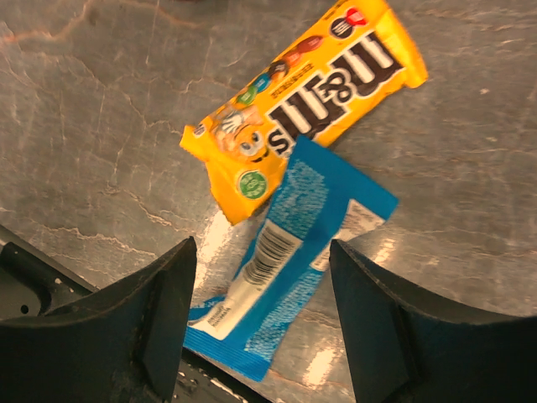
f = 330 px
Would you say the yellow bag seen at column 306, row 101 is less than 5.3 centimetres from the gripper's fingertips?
no
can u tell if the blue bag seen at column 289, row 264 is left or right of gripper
right
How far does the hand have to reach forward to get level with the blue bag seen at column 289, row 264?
approximately 0.6 centimetres
